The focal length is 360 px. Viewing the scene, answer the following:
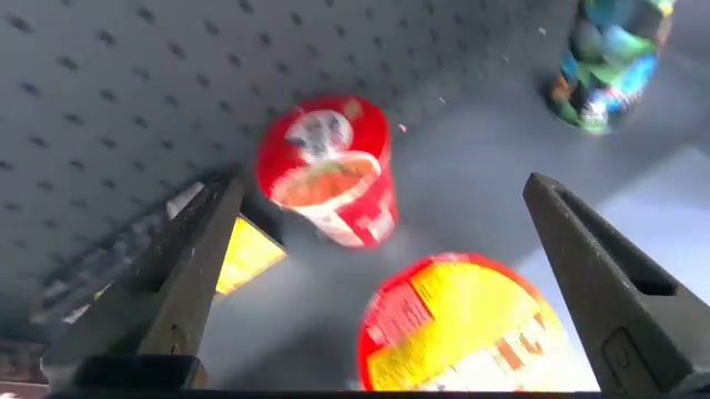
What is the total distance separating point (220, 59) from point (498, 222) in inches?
9.56

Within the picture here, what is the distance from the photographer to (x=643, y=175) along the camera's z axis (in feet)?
0.957

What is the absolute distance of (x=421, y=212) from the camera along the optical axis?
0.331 m

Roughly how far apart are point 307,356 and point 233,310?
0.292 feet

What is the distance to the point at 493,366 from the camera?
158mm

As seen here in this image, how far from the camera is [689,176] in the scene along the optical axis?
0.926 ft

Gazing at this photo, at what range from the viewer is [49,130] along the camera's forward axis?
0.710 ft

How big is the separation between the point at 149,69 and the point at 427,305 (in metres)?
0.210

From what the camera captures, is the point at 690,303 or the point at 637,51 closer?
the point at 690,303

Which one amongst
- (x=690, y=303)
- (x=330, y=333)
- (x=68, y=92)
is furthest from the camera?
(x=330, y=333)

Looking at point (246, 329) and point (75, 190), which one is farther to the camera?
point (246, 329)

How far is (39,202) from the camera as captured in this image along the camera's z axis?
242mm

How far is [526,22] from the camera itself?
359 mm

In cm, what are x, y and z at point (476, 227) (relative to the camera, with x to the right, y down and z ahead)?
(10.2, 2.1, 30.9)

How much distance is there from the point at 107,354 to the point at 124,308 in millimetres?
10

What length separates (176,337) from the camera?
3.09 inches

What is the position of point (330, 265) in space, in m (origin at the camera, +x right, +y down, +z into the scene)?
(-0.022, 0.056, 0.329)

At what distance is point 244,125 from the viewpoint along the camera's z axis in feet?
0.924

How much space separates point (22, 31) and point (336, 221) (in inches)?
7.71

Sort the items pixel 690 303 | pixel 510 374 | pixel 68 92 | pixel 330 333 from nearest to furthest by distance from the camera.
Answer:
1. pixel 690 303
2. pixel 510 374
3. pixel 68 92
4. pixel 330 333

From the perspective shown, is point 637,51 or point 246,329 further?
point 246,329

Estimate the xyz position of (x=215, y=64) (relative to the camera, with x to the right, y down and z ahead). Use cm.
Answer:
(-9.0, -9.0, 24.0)

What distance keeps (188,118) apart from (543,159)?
0.290 m
